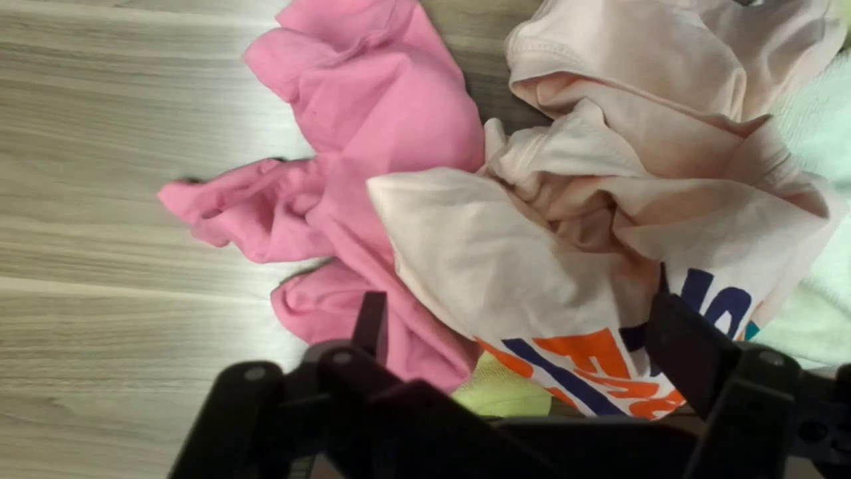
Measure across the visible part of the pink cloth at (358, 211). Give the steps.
Physical size ≈ 19.5 cm
Edge pixels: (287, 328), (452, 59)
Size in the image = √((452 − 287)² + (328 − 59)²) = 316 px
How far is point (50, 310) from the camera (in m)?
0.33
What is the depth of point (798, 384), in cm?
10.8
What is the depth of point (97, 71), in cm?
29.8
